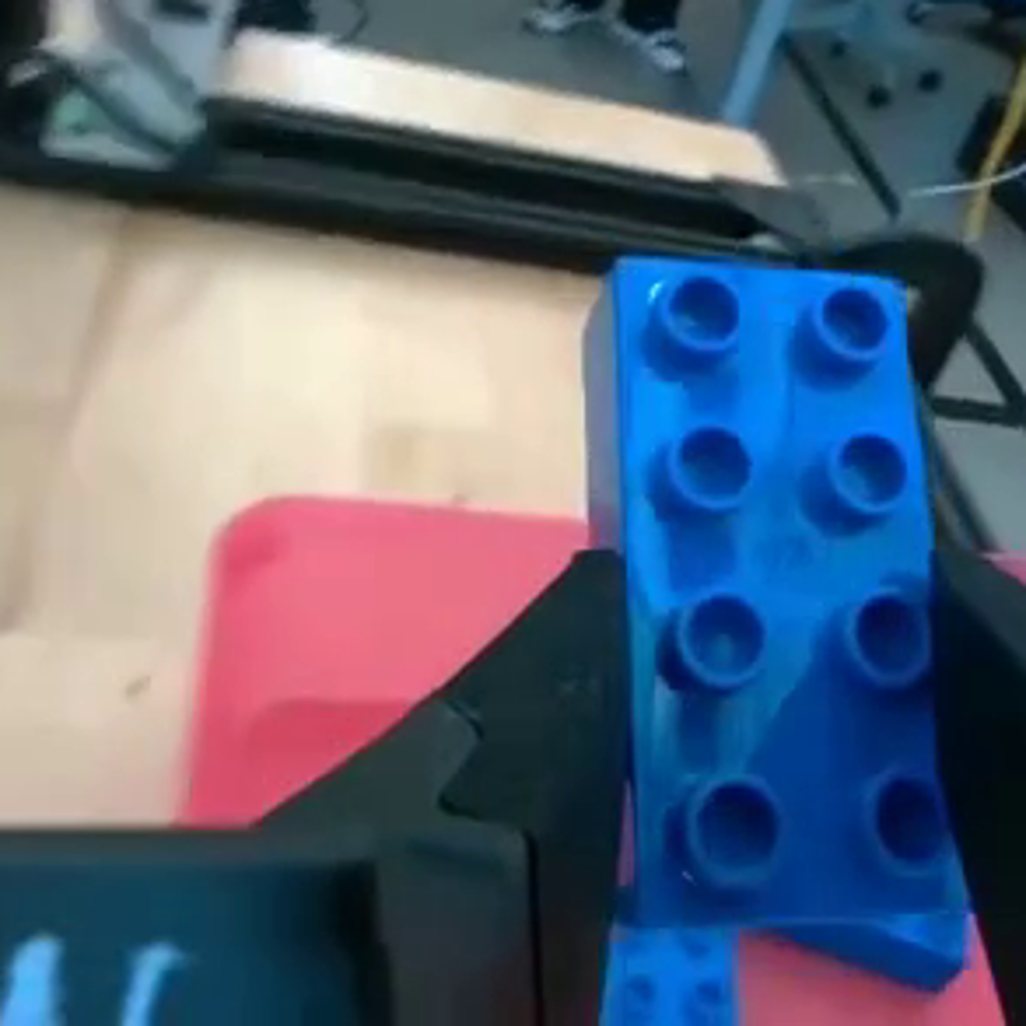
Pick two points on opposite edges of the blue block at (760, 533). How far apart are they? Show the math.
True size ≈ 5.9 cm
Opposite edges: (738, 268), (794, 917)
Size in pixels = √((794 - 738)² + (917 - 268)²) = 651 px
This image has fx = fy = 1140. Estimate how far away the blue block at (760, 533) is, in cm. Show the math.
Distance from the camera = focal length × true size / size in pixels = 1140 × 5.9 / 651 = 10.3 cm
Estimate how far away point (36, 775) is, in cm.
26.3
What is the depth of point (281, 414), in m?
0.377
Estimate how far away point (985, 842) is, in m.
0.084
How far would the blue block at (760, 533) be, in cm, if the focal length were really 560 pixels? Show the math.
Distance from the camera = focal length × true size / size in pixels = 560 × 5.9 / 651 = 5.1 cm
